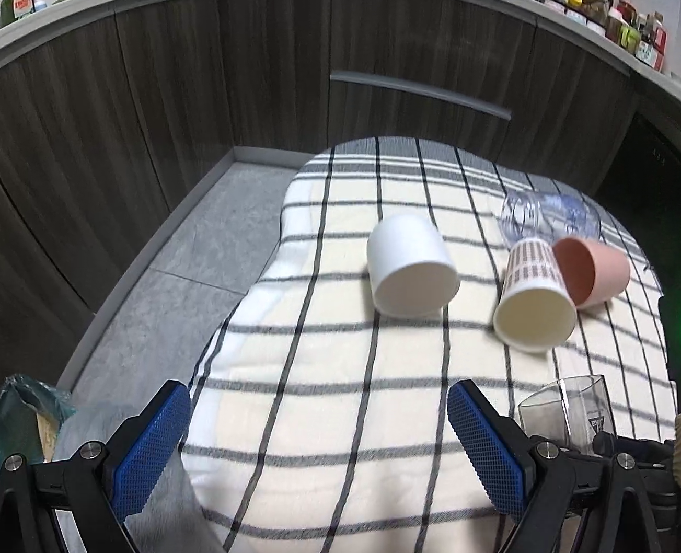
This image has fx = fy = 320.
How do the point at (396, 91) and the point at (584, 361) compare, which is closer to the camera?
[A] the point at (584, 361) [B] the point at (396, 91)
[A]
I need to know if the point at (515, 454) is closer than 2.7 cm to the camera.
[A] No [B] Yes
[A]
How far apart, point to point, are the point at (322, 456) and the point at (396, 91)?
[A] 58.0 cm [B] 102.1 cm [C] 33.0 cm [D] 18.7 cm
[B]
Which one is farther, camera-wise: the point at (577, 375) or the point at (194, 168)?
[A] the point at (194, 168) [B] the point at (577, 375)
[A]
Tell me if the point at (322, 456) is beyond 10 cm from the camera.
[A] No [B] Yes
[B]
Is distance camera to the point at (341, 414) smaller than 10 cm?
[A] Yes [B] No
[B]
How far is it from the point at (584, 361) over to the point at (341, 414)?
[A] 25.1 cm [B] 12.6 cm
[A]
